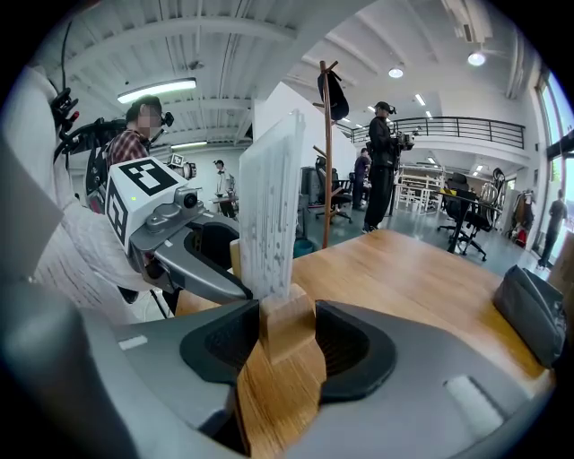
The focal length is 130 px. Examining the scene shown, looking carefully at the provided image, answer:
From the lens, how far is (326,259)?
1.506 feet

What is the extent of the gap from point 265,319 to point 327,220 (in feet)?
2.493

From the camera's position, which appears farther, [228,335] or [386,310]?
[386,310]

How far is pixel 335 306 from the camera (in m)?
0.089

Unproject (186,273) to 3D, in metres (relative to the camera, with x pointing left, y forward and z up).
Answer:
(0.082, 0.092, -0.034)

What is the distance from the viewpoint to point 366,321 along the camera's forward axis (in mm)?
63

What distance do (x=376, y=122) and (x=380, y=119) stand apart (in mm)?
82

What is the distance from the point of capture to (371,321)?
61mm

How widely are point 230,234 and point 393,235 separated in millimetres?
781

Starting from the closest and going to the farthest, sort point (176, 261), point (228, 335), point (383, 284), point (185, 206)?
point (228, 335) → point (176, 261) → point (185, 206) → point (383, 284)

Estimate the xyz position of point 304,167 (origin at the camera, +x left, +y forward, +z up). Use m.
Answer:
(-0.406, 3.062, 1.556)

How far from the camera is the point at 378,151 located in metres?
1.264

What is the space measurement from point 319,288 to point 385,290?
0.591ft

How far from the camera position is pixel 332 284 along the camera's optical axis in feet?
1.129

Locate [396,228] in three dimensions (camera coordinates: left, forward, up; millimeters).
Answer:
(-2108, 2199, 69)

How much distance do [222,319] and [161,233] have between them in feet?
0.354

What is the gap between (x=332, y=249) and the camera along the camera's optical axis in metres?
0.522

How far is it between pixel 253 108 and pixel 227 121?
1340 mm

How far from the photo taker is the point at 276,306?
0.273 feet

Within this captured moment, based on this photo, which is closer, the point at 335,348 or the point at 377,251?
the point at 335,348

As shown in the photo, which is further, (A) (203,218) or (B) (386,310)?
(B) (386,310)

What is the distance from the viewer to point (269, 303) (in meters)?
0.094

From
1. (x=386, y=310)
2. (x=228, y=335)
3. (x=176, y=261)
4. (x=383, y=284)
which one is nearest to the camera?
(x=228, y=335)
